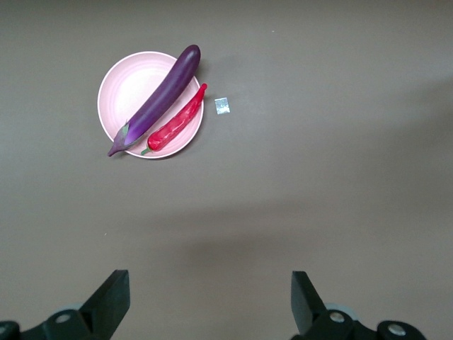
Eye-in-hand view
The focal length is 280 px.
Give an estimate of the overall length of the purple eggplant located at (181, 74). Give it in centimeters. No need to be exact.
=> 23 centimeters
